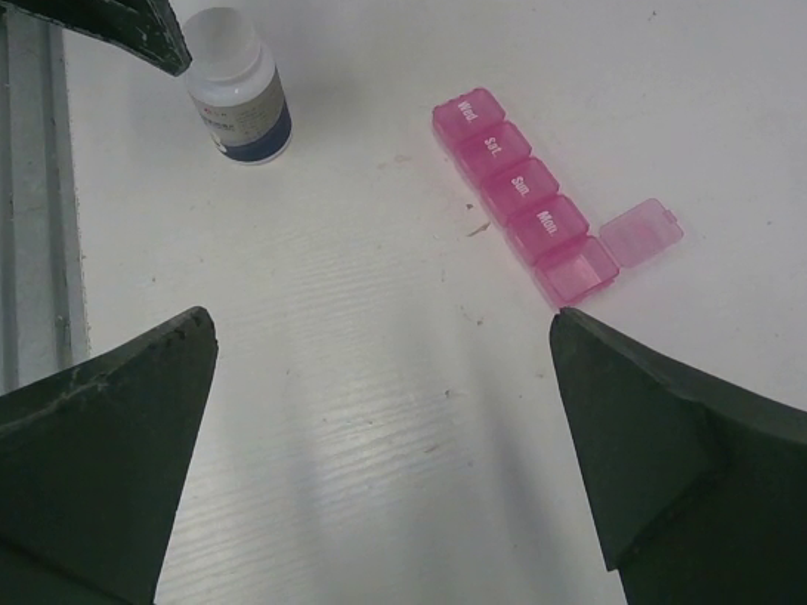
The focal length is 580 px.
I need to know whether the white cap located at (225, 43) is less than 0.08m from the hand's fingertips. No.
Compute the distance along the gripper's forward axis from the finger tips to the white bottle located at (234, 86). Around 17.7cm forward.
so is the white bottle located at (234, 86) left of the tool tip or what Yes.
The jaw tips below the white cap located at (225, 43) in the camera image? Yes.
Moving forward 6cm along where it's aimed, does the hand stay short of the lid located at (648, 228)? Yes.
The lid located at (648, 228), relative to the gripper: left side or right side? right
